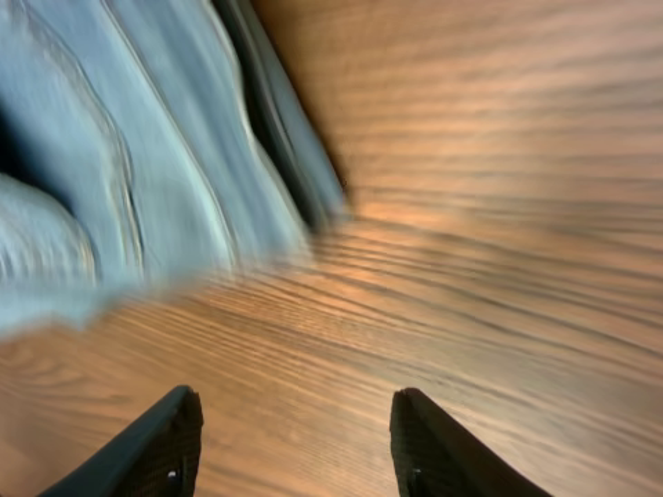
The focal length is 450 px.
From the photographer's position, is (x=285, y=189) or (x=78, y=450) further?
(x=78, y=450)

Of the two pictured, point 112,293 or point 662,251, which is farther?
point 112,293

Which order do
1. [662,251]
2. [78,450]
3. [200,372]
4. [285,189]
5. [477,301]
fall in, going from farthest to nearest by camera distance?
[78,450]
[200,372]
[285,189]
[477,301]
[662,251]

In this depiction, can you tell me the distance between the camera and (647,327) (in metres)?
0.17

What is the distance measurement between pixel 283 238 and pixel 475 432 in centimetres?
12.6

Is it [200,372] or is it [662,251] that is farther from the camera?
[200,372]

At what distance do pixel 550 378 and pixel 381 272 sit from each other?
3.13 inches

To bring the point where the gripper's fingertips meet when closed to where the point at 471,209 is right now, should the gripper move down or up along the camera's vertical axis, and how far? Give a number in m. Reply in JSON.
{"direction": "up", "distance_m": 0.050}

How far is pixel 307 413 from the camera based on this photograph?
0.24m

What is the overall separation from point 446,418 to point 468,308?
0.12 meters

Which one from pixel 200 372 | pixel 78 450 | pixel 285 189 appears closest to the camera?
pixel 285 189

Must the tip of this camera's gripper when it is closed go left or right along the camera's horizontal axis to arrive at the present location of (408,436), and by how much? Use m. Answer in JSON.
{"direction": "right", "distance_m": 0.022}

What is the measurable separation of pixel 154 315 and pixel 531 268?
0.721ft

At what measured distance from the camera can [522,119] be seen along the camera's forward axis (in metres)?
0.17

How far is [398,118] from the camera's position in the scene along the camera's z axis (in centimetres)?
19.1

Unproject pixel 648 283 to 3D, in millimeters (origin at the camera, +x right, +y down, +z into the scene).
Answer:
(111, 12, 166)

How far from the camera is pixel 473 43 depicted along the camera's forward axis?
174mm

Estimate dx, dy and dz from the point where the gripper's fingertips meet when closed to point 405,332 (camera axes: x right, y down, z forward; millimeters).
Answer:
(42, 4, 114)

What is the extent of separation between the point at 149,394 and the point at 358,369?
0.16m

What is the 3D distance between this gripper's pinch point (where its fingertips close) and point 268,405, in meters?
0.17

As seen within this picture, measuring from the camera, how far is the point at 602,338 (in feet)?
0.57

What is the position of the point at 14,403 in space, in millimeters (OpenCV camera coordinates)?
(-294, 145, 390)

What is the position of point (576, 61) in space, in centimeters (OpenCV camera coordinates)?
(8.5, -6.5, 16.2)

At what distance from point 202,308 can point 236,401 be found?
0.194 feet

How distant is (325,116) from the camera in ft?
0.67

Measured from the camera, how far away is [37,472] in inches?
15.54

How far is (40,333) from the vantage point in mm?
347
